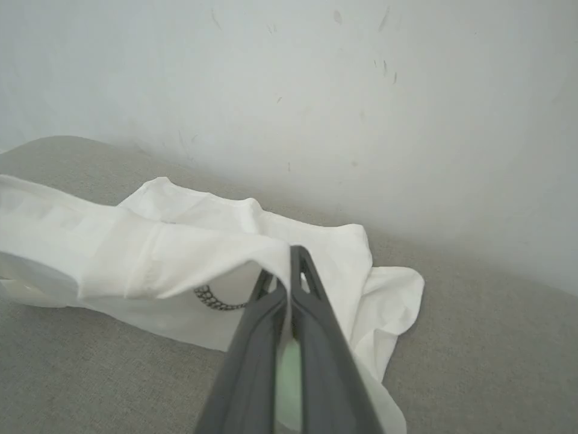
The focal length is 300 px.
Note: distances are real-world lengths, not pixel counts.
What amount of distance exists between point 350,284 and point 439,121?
0.889 feet

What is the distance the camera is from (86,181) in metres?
0.484

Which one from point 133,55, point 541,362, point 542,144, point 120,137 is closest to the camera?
point 541,362

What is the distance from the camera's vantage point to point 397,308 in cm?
34.3

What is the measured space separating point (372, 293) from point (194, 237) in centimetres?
29.1

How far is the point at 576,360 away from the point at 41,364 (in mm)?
574

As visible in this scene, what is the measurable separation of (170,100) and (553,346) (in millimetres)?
734

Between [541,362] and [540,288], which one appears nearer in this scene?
[541,362]

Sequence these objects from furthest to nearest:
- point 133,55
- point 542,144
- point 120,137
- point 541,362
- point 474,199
1. point 120,137
2. point 133,55
3. point 474,199
4. point 542,144
5. point 541,362

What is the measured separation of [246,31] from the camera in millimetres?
458

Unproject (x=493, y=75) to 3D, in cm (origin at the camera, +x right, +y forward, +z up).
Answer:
(25.6, 36.6, 17.8)

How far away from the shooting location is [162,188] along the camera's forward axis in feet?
1.576

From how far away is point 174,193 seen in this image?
0.478 metres

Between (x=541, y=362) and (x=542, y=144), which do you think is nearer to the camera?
(x=541, y=362)

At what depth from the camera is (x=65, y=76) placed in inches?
27.20

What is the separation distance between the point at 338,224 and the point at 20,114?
1.053 meters

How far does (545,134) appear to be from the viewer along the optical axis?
0.382 metres

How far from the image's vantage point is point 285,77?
479 millimetres

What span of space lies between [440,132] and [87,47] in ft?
2.327

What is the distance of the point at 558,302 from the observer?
1.307ft

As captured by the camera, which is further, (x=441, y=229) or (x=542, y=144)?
(x=441, y=229)

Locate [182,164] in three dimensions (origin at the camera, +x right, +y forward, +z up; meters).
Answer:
(-0.260, 0.714, 0.126)

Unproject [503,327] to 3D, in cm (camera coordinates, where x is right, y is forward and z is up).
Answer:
(25.7, 35.1, -13.3)
